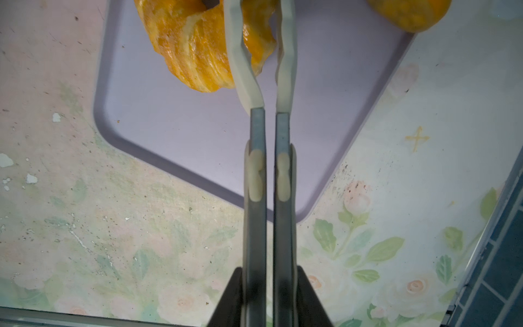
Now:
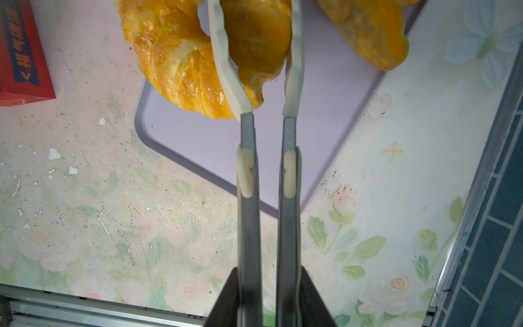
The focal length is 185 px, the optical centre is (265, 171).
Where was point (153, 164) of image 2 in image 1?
[126, 167]
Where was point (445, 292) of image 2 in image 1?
[463, 287]
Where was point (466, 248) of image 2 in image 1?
[490, 242]
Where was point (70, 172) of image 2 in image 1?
[29, 180]
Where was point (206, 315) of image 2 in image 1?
[204, 324]
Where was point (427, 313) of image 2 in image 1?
[446, 313]
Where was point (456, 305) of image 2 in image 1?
[475, 302]
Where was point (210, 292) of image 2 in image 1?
[207, 303]
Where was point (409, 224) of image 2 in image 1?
[432, 222]
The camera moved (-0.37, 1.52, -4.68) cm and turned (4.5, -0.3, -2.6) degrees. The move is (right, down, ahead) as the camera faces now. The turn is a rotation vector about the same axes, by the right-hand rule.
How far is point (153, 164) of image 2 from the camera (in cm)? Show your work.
Match in image 1: (126, 167)
Lens distortion: small
Corrected for the turn = (126, 167) rotated by (-4.5, 0.3, 2.6) degrees = (127, 175)
Shift in x = 127 - 153 = -26 px
Pixels from centre = 127 - 265 = -138 px
Depth = (focal length * move right - pixels from centre * move ahead) / shift = (185 * (-0.37) - (-138) * (-4.68)) / (-26) = (-68.45 - 645.84) / (-26) = -714.29 / (-26) = 27.5 cm
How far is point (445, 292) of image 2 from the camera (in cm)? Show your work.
Match in image 1: (463, 287)
Lens distortion: small, but non-square pixels can throw off triangulation
Depth by eye: about 35.3 cm
